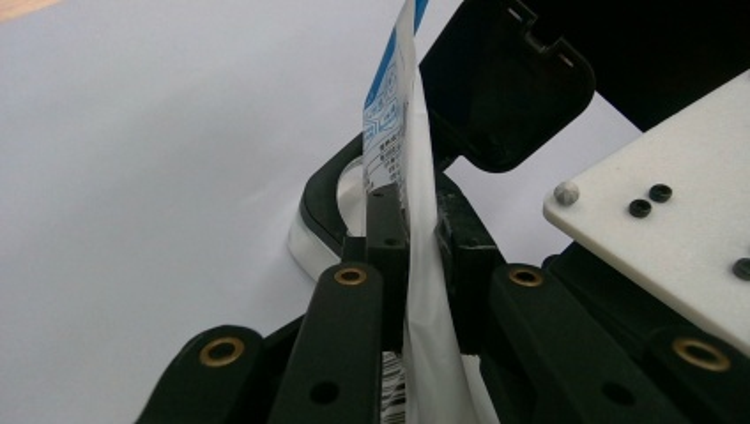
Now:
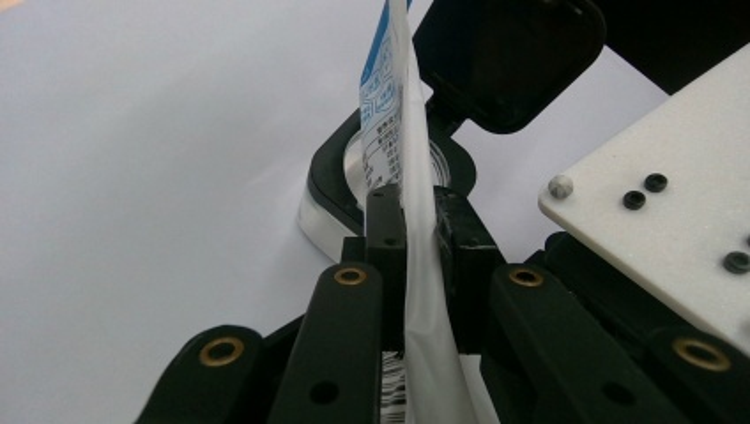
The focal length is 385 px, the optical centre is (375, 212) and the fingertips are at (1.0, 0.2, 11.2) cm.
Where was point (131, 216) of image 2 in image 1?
[121, 226]
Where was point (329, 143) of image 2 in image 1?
[325, 170]
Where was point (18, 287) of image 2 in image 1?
out of view
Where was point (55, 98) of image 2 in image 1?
[57, 104]
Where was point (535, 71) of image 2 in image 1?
[527, 116]
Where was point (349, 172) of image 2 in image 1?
[342, 198]
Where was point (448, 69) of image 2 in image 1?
[446, 106]
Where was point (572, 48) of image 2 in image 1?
[564, 97]
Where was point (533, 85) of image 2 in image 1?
[525, 129]
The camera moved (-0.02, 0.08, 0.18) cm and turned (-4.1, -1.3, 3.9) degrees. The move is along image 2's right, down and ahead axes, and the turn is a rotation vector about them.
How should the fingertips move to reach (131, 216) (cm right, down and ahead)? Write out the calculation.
In image 1: (121, 226)
Lens distortion: small
Corrected for the turn = (121, 226) rotated by (4.1, 1.3, -3.9) degrees = (134, 215)
Disparity in x = 134 - 131 = 3 px, too small to triangulate
Depth ~ 23.0 cm
Right of the camera = (x - centre x) * depth / focal length = (131 - 375) * 23.0 / 385 = -14.6 cm
Down from the camera = (y - centre y) * depth / focal length = (216 - 212) * 23.0 / 385 = 0.2 cm
Offset = (right, down, depth) - fingertips = (-14.6, 0.2, 23.0) - (1.0, 0.2, 11.2) = (-15.6, 0.0, 11.8) cm
Between the fingers? no
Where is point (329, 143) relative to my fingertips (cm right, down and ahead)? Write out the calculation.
In image 1: (325, 170)
Lens distortion: small
Corrected for the turn = (325, 170) rotated by (4.1, 1.3, -3.9) degrees = (330, 145)
Disparity in y = 145 - 143 = 2 px, too small to triangulate
Depth ~ 19.0 cm
Right of the camera = (x - centre x) * depth / focal length = (329 - 375) * 19.0 / 385 = -2.3 cm
Down from the camera = (y - centre y) * depth / focal length = (143 - 212) * 19.0 / 385 = -3.4 cm
Offset = (right, down, depth) - fingertips = (-2.3, -3.4, 19.0) - (1.0, 0.2, 11.2) = (-3.3, -3.6, 7.8) cm
Between the fingers? no
